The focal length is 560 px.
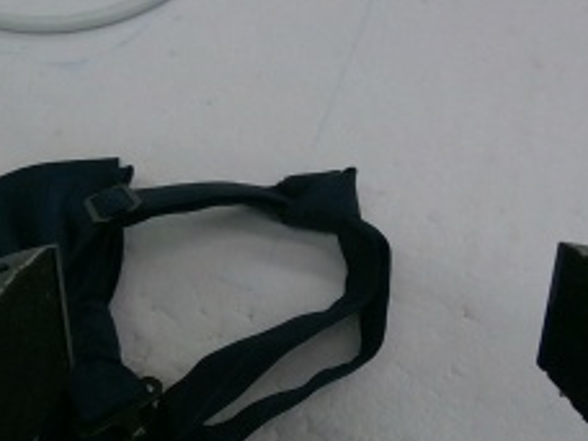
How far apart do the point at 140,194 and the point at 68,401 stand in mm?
57

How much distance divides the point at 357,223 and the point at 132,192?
0.064m

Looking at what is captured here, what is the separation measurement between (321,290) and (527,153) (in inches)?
3.33

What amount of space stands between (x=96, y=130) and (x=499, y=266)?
0.135 metres

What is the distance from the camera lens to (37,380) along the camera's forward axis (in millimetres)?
83

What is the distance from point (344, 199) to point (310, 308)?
0.110 ft

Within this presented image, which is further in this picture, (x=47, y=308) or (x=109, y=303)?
(x=109, y=303)

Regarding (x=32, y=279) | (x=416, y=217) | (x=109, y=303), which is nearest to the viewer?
(x=32, y=279)

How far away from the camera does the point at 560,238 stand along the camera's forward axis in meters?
0.180

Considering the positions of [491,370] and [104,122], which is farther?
[104,122]

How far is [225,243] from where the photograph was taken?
16.9 cm

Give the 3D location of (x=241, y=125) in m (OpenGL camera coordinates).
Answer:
(-0.018, 0.032, -0.188)

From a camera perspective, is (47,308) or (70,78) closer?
(47,308)

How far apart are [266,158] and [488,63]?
0.088 metres

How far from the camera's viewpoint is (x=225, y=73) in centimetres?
19.7

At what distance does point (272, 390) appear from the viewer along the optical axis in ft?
0.496

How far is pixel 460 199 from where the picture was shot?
183mm

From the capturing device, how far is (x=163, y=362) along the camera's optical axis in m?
0.153

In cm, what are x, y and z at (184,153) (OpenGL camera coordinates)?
(-3.6, 2.2, -18.2)

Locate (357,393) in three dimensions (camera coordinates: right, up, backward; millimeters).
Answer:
(17, -47, -154)

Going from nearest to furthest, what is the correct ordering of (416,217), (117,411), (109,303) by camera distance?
1. (117,411)
2. (109,303)
3. (416,217)

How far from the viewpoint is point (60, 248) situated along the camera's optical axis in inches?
5.71

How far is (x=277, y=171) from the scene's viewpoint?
7.16 inches
